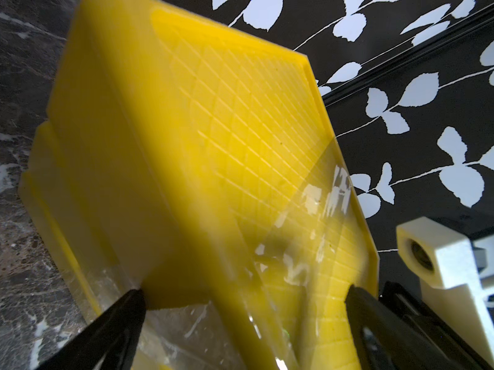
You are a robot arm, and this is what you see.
How far are you from the yellow box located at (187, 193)? Measure from the fingertips. Answer in m. Digits only. -> 0.059
